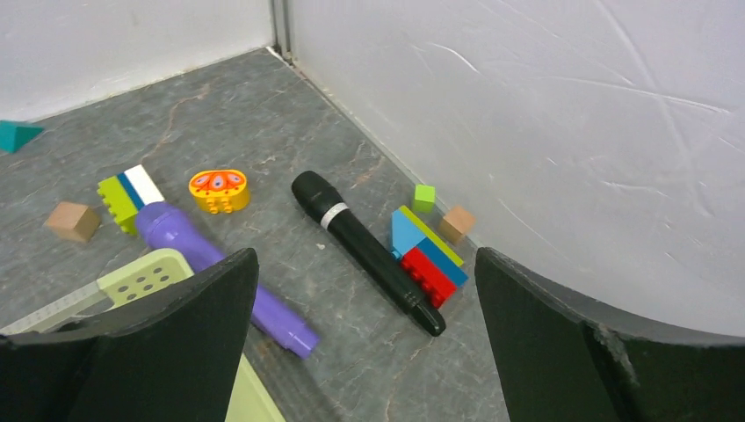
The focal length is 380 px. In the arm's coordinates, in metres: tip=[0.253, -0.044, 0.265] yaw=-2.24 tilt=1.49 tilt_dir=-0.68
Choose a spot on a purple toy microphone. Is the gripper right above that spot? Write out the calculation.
Purple toy microphone: at (166, 229)
Spot straight below the gripper: (346, 383)
Gap right in the picture ≈ -0.189 m
Gap up in the picture ≈ 0.135 m
Picture right, in the arm's axes = (cos(yaw), sin(yaw)) = (cos(-2.24), sin(-2.24)) = (-0.620, -0.784)
Picture up, in the arm's axes = (-sin(yaw), cos(yaw)) = (0.784, -0.620)
Move = gap right * picture right + gap up * picture up = -0.189 * (-0.620, -0.784) + 0.135 * (0.784, -0.620) = (0.223, 0.064) m
New position = tip + move = (0.253, -0.044) + (0.223, 0.064) = (0.476, 0.020) m
Length of the move = sqrt(0.223^2 + 0.064^2) = 0.232 m
Lined up (within 0.02 m)? 0.232 >= 0.02, so no
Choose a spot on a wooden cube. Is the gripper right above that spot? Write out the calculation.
Wooden cube: at (73, 221)
Spot straight below the gripper: (346, 383)
Gap right in the picture ≈ -0.291 m
Gap up in the picture ≈ 0.144 m
Picture right, in the arm's axes = (cos(yaw), sin(yaw)) = (cos(-2.24), sin(-2.24)) = (-0.620, -0.784)
Picture up, in the arm's axes = (-sin(yaw), cos(yaw)) = (0.784, -0.620)
Move = gap right * picture right + gap up * picture up = -0.291 * (-0.620, -0.784) + 0.144 * (0.784, -0.620) = (0.293, 0.139) m
New position = tip + move = (0.253, -0.044) + (0.293, 0.139) = (0.546, 0.095) m
Length of the move = sqrt(0.293^2 + 0.139^2) = 0.324 m
Lined up (within 0.02 m)? 0.324 >= 0.02, so no
